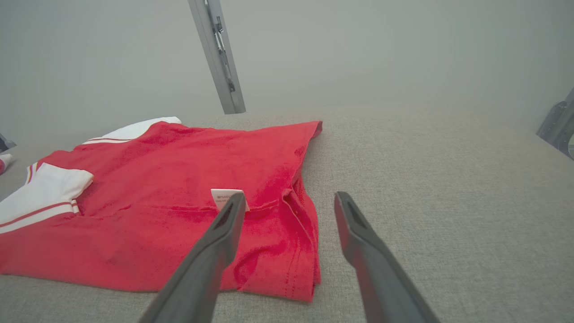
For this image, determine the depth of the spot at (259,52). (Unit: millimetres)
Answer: 602 mm
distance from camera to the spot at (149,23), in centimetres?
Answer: 56.7 cm
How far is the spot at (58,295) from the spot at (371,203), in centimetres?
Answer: 28.8 cm
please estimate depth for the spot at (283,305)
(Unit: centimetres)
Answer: 15.6 cm
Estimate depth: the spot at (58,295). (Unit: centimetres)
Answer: 17.8 cm
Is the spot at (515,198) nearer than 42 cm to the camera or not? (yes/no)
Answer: yes
